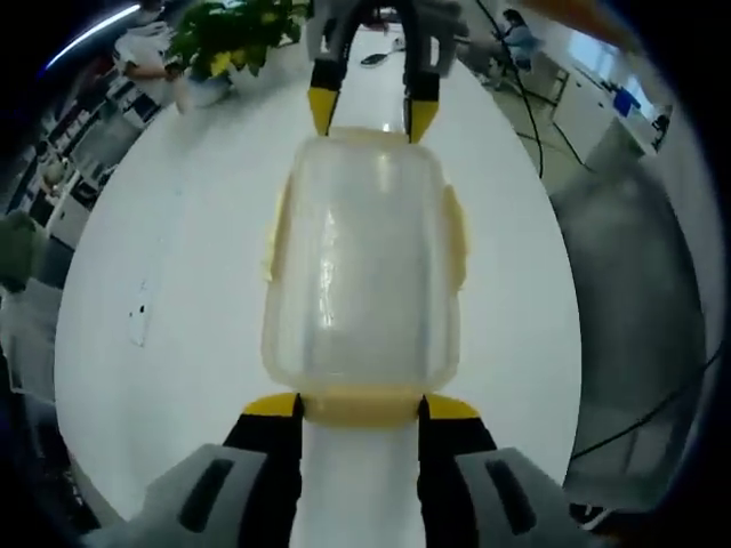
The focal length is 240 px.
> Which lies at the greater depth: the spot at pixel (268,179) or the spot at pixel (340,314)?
spot at pixel (268,179)
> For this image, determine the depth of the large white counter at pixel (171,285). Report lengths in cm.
25.3
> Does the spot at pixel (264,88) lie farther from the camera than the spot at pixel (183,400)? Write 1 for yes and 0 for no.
1
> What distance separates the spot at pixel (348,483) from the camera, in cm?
17.1
